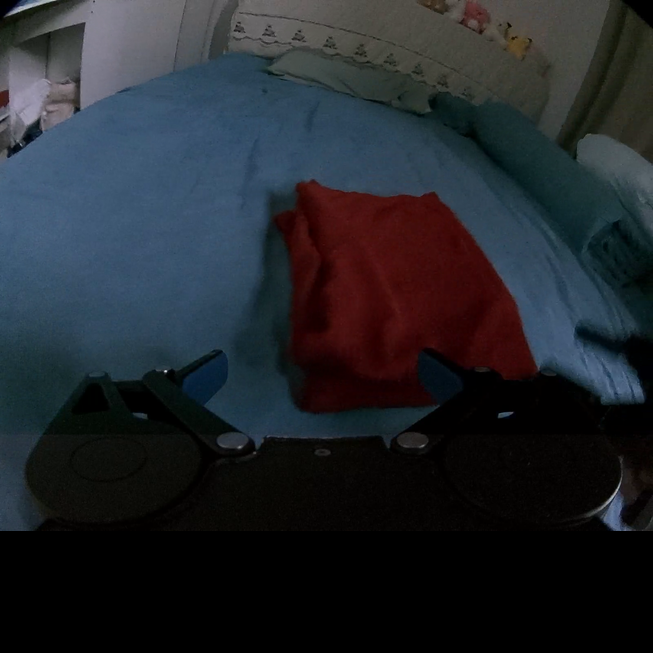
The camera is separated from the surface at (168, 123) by 43.8 cm.
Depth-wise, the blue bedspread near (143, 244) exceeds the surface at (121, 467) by 20.2 cm.
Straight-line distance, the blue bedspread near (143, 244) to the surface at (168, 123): 33.2 cm.
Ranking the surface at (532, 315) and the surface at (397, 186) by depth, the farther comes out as the surface at (397, 186).
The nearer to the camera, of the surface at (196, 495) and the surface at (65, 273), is the surface at (196, 495).
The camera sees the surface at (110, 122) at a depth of 38.4 cm.
